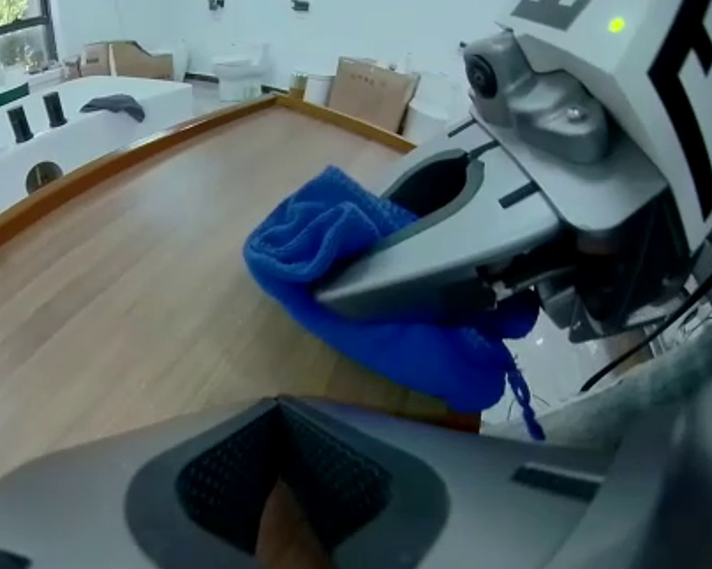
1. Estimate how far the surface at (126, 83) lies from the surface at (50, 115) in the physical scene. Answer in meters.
0.461 m
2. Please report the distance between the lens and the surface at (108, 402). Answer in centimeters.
7.7 cm
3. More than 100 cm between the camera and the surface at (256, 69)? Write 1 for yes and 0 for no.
1
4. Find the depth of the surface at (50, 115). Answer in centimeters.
28.7 cm
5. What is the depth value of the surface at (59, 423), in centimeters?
6.0 cm
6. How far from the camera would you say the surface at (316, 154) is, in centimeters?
26.1 cm
